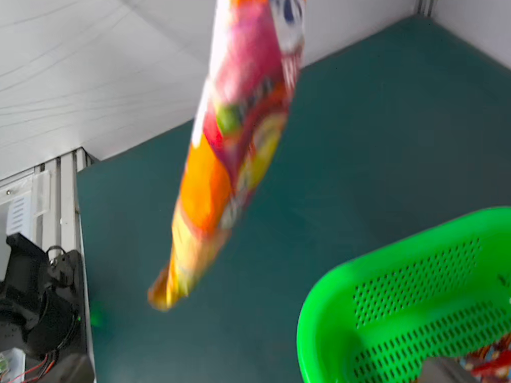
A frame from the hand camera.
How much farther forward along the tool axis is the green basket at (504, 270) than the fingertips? Estimated 21.5 centimetres.
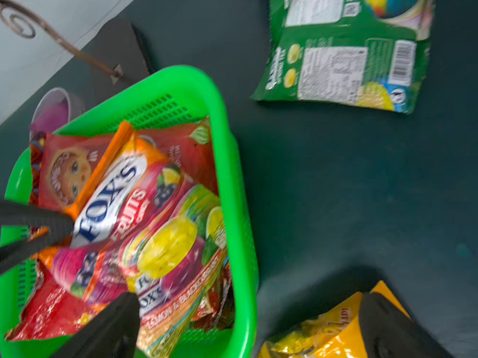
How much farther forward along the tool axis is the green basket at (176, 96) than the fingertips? Estimated 20.1 centimetres.
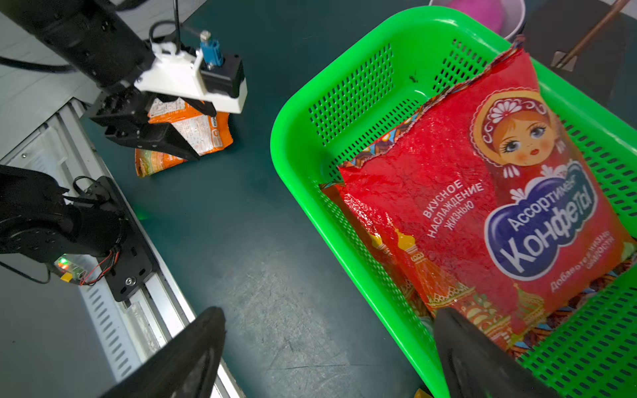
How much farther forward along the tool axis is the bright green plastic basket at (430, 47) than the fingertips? Estimated 27.5 centimetres.
